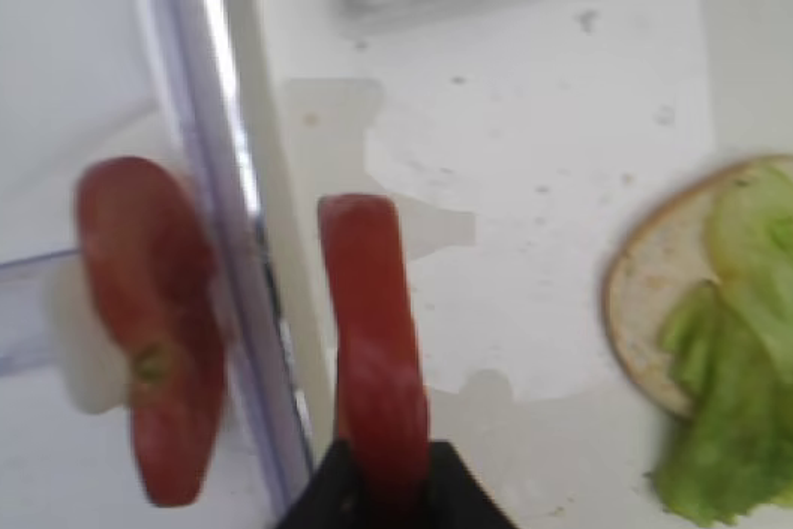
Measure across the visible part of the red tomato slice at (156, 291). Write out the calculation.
Real size: about 8.5 cm
Edges: (121, 158), (205, 473)
Size in pixels = sqrt((205 - 121)^2 + (473 - 158)^2) = 326 px
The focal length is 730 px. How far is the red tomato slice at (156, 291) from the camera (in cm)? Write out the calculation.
Distance from the camera = focal length * real size / size in pixels = 730 * 8.5 / 326 = 19.0 cm
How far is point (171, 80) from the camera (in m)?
0.21
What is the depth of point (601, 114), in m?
0.23
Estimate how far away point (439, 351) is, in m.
0.24
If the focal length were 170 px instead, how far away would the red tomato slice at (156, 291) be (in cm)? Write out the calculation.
Distance from the camera = focal length * real size / size in pixels = 170 * 8.5 / 326 = 4.4 cm
